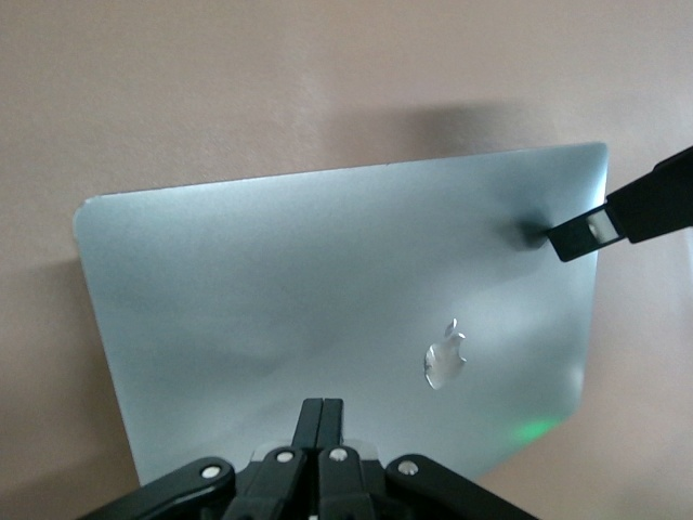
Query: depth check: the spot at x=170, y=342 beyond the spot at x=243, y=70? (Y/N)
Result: N
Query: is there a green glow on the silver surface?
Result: yes, near a corner
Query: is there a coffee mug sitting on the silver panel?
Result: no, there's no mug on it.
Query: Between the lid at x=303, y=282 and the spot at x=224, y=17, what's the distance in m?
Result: ~0.150m
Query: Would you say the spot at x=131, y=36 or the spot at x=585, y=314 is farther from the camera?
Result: the spot at x=585, y=314
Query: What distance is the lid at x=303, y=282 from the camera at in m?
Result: ~0.208m
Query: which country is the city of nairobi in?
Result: nairobi is in kenya.
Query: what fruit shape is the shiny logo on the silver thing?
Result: apple
